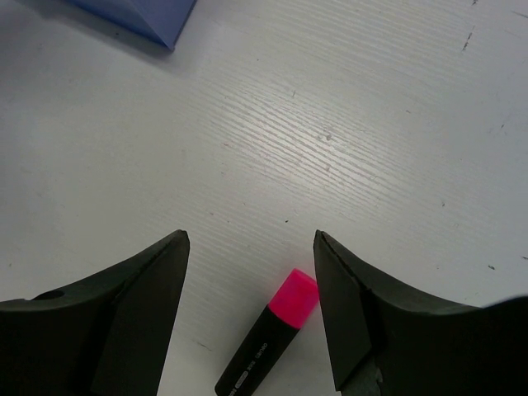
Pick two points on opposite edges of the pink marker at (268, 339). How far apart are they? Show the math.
Physical size ≈ 2.6 cm
Endpoints: (252, 327), (284, 350)
Size in pixels = √((284 − 252)² + (350 − 327)²) = 39 px
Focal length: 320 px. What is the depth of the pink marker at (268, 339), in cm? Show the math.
Depth = focal length × physical size ÷ size in pixels = 320 × 2.6 ÷ 39 = 21.3 cm
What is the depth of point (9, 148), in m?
0.267
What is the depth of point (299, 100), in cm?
23.5
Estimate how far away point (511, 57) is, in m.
0.217
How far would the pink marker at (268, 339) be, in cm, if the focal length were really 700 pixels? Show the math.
Depth = focal length × physical size ÷ size in pixels = 700 × 2.6 ÷ 39 = 46.7 cm
